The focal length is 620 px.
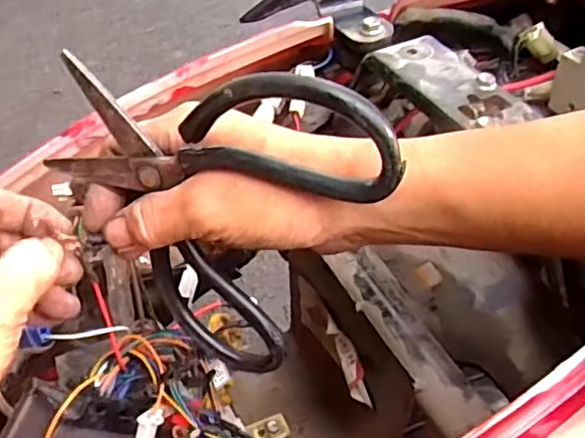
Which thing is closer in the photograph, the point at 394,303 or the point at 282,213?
the point at 282,213

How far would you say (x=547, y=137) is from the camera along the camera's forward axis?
0.230 m

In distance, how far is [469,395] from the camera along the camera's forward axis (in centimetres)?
34.0

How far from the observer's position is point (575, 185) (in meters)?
0.224

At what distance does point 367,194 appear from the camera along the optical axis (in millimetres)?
239

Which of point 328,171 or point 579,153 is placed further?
point 328,171

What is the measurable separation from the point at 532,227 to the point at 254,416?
0.330 metres

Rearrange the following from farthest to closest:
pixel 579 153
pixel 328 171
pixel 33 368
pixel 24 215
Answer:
pixel 33 368, pixel 24 215, pixel 328 171, pixel 579 153

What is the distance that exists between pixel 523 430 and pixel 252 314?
135 mm

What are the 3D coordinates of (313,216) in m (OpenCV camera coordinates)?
(0.009, -0.001, 0.261)

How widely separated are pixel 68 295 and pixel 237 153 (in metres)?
0.125

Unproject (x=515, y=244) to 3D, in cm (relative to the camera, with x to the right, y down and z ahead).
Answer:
(9.2, 1.1, 25.5)

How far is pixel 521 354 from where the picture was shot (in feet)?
1.401

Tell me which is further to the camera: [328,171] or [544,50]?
[544,50]

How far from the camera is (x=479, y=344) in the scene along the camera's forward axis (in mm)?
432

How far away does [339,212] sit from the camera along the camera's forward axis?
0.853ft

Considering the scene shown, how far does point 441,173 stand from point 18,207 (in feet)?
0.656

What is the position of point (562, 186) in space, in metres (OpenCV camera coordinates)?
(0.098, -0.012, 0.226)

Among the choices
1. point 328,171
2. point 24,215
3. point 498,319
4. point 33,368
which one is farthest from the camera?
point 33,368

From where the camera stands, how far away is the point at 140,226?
28.4 centimetres

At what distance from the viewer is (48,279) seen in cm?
27.9

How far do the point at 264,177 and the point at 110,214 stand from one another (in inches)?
3.66

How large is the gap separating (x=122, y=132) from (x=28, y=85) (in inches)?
59.17
